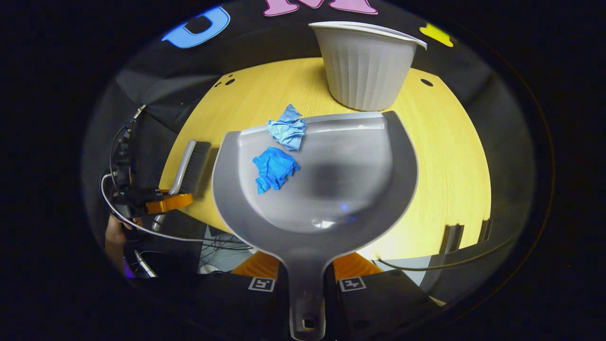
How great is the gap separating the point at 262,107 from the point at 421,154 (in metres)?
0.36

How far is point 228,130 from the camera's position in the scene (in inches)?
12.93

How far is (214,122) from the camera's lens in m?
0.34

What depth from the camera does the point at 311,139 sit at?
0.17 metres

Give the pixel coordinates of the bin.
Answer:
[367,66]

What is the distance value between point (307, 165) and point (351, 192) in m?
0.06

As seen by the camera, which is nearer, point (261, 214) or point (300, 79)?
point (261, 214)

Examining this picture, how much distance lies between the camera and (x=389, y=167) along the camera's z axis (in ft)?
0.46

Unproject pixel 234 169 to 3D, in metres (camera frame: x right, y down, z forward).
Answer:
(-0.085, -0.007, 0.172)

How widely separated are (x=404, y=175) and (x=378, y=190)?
0.03 metres

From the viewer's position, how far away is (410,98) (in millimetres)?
232

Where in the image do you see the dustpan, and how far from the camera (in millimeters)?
(331, 189), 155 millimeters

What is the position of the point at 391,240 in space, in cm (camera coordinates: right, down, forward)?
(12.4, 10.7, 17.1)

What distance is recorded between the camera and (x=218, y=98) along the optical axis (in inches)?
14.94

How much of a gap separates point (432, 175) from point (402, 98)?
7.73 inches

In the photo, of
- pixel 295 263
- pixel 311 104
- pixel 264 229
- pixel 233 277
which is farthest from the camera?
pixel 311 104

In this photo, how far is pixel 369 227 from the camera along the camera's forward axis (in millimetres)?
111

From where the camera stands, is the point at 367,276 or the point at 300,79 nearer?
the point at 367,276

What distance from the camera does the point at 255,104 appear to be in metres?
0.34
